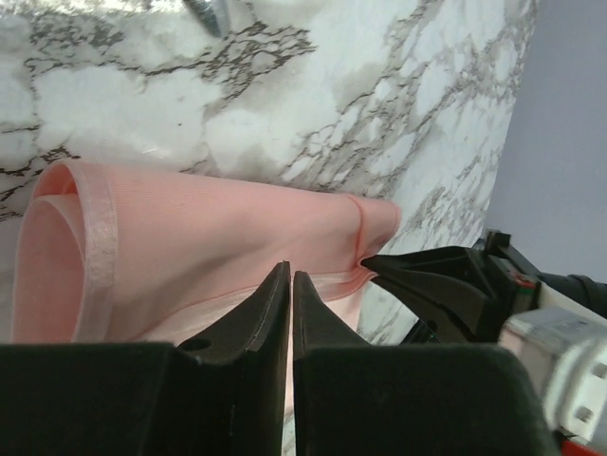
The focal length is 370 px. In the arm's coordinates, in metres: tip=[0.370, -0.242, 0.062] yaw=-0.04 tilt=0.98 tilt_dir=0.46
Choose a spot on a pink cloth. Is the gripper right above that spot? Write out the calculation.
Pink cloth: pixel (134, 254)
Spot straight below the gripper: (245, 259)
Gap right in the picture: about -0.050 m
Gap up in the picture: about 0.028 m
Picture right, in the arm's axes = (cos(yaw), sin(yaw)) = (cos(-0.04), sin(-0.04)) = (0.999, -0.040)
Picture up, in the arm's axes = (-sin(yaw), cos(yaw)) = (0.040, 0.999)
Move = gap right * picture right + gap up * picture up = -0.050 * (0.999, -0.040) + 0.028 * (0.040, 0.999) = (-0.049, 0.030) m
Target = tip + move = (0.370, -0.242) + (-0.049, 0.030) = (0.321, -0.212) m
Length of the move = sqrt((-0.049)^2 + 0.030^2) = 0.057 m
Lined up (within 0.02 m)? 0.057 >= 0.02, so no
